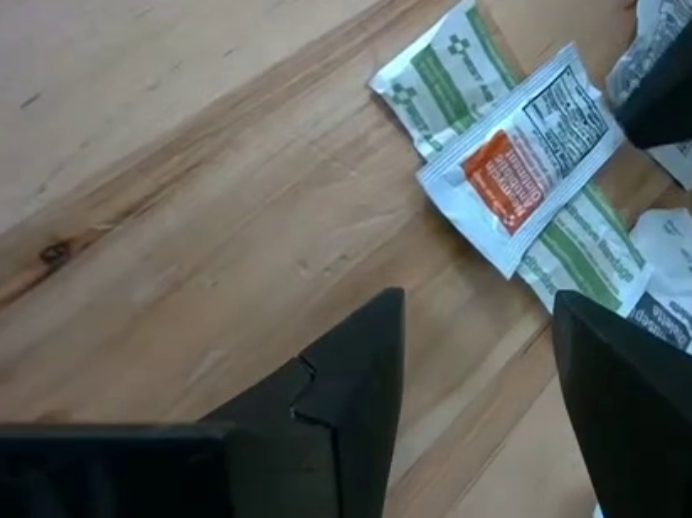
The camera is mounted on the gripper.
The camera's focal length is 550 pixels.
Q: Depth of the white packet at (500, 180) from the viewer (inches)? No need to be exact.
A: 5
